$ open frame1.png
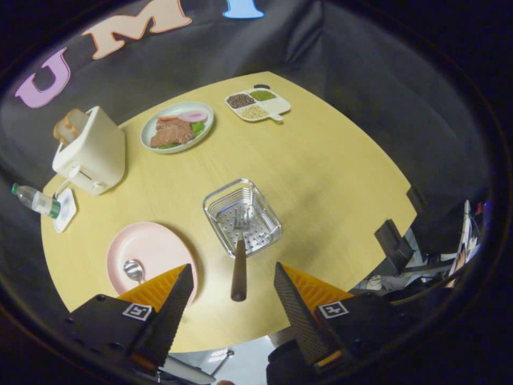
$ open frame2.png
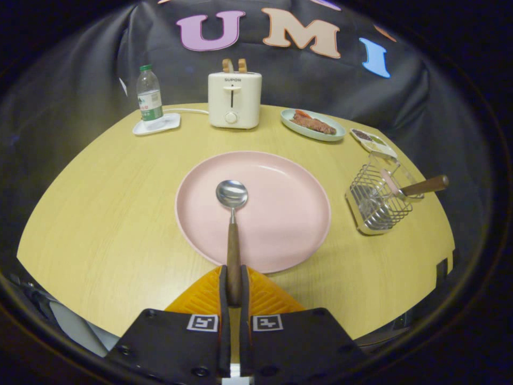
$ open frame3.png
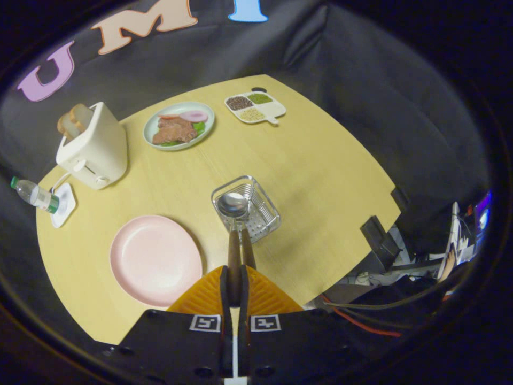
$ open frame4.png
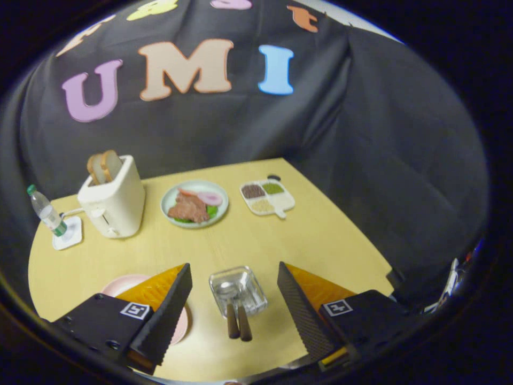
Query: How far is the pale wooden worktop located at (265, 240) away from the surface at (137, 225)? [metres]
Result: 0.351 m
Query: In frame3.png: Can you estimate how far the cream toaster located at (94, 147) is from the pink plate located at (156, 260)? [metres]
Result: 0.293 m
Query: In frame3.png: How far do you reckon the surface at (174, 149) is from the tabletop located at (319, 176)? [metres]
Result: 0.360 m
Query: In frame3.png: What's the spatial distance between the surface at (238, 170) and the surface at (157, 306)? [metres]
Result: 0.375 m
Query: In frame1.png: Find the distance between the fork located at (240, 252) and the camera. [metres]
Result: 0.194 m
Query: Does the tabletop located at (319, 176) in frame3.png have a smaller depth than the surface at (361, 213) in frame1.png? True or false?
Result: false
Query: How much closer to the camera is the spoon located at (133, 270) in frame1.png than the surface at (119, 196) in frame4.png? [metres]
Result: 0.061 m
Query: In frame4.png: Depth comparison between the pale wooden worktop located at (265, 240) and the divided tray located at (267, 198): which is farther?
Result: the divided tray
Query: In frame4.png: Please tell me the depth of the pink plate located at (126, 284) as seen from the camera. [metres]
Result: 0.241 m
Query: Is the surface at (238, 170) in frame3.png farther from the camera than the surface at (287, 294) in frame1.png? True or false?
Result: true
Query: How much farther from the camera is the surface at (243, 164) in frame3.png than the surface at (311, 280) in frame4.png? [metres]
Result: 0.302 m
